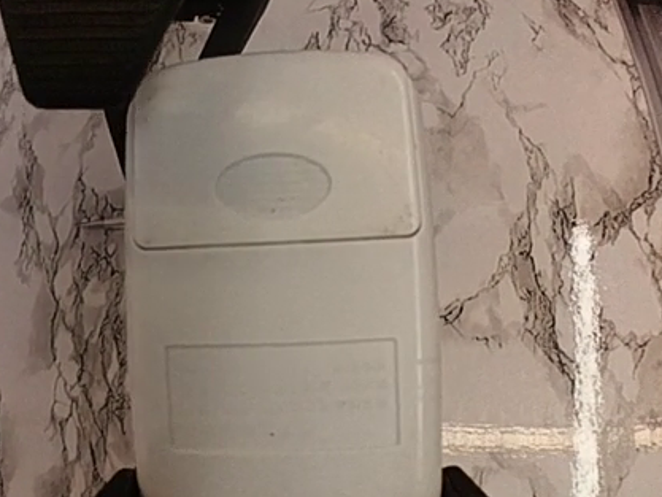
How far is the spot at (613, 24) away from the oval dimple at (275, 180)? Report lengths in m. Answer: 0.332 meters
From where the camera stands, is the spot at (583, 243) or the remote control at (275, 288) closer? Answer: the remote control at (275, 288)
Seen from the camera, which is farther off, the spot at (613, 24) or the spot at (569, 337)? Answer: the spot at (613, 24)
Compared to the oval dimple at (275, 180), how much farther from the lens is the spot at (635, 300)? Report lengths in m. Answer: 0.158 meters
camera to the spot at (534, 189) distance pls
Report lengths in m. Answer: 0.275 meters
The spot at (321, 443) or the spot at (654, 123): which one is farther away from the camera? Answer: the spot at (654, 123)
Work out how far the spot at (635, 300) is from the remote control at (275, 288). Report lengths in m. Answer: 0.231 meters
